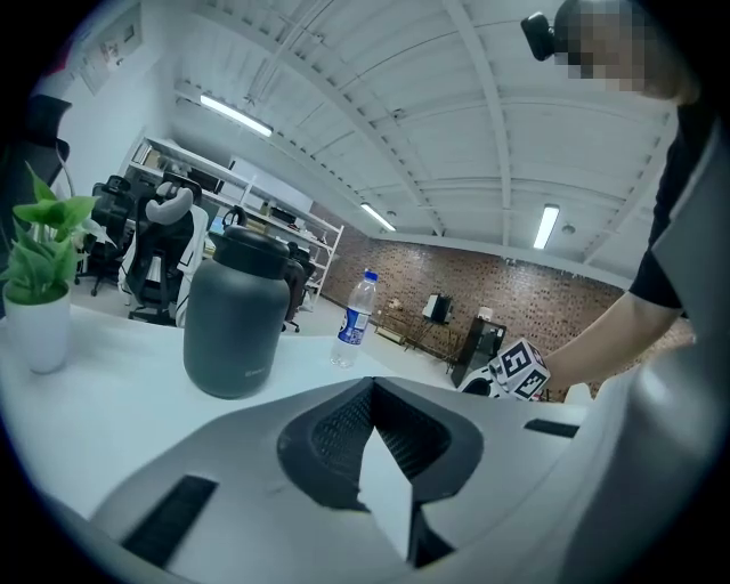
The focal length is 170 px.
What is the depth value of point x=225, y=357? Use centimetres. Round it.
16 cm
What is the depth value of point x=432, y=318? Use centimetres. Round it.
271 cm
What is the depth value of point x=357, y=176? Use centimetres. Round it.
304 cm
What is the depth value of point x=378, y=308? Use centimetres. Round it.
443 cm
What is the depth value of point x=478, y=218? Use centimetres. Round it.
288 cm
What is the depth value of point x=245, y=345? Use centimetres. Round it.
17 cm
